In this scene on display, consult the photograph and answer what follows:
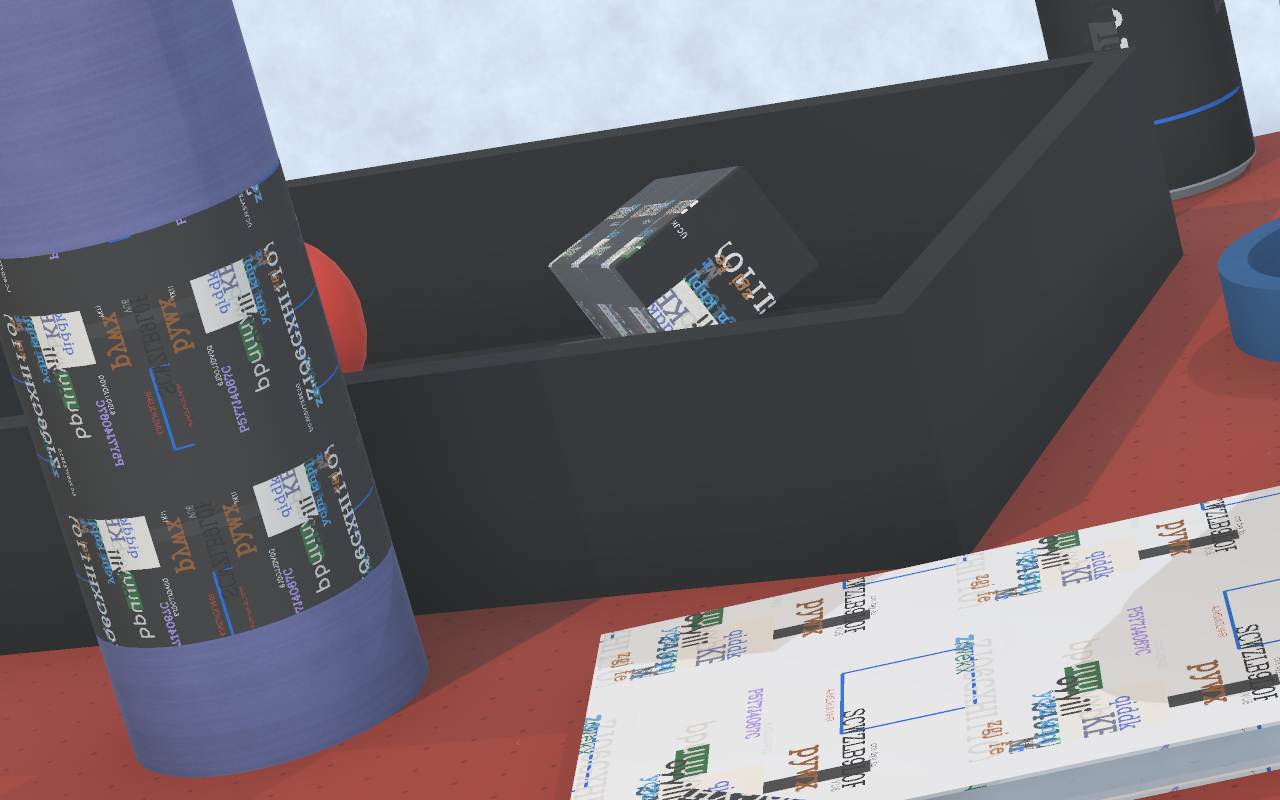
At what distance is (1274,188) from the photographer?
1289 millimetres

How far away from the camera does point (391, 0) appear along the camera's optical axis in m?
4.000

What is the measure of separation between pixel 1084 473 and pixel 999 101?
0.690 ft

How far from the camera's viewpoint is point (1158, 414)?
109.4cm

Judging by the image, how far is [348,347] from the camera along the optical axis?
1.268 meters

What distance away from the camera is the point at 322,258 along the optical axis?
127.7 centimetres

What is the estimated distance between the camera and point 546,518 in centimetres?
106.4

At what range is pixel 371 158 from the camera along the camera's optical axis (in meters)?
4.057

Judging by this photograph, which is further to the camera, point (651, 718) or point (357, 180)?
point (357, 180)

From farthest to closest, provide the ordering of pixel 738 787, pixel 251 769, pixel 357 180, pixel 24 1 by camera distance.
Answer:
pixel 357 180
pixel 251 769
pixel 24 1
pixel 738 787

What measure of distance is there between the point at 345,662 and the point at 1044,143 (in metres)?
0.285

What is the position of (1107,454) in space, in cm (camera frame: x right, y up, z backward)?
(13.8, -1.6, -107.2)

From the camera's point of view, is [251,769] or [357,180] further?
[357,180]

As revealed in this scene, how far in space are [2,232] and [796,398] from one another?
0.734ft

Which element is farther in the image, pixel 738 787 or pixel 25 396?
pixel 25 396

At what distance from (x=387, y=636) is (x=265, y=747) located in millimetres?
47

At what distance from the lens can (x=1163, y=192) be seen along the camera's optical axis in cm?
122.8

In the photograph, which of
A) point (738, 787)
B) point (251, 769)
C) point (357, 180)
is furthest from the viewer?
point (357, 180)

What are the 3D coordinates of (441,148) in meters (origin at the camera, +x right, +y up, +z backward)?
(-0.221, 0.280, -4.049)

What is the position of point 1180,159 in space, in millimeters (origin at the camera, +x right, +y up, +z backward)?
(193, 86, -1299)

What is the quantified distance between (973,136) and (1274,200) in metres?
0.116

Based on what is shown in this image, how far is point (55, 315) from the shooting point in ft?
3.189

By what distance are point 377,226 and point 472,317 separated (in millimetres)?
49
